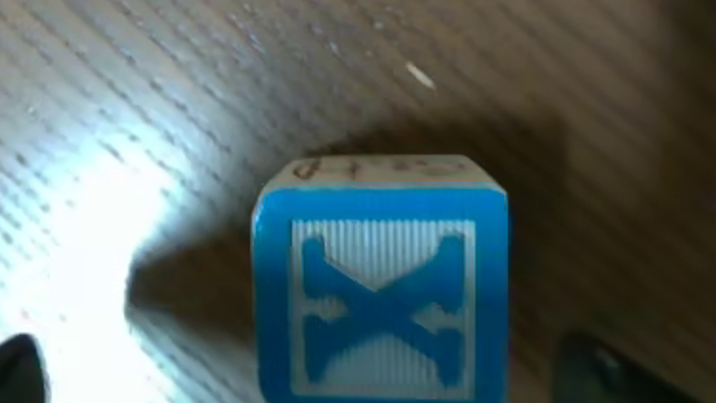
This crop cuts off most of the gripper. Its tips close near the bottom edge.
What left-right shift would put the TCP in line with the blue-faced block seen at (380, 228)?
right 0.4 inches
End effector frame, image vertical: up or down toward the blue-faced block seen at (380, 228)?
up
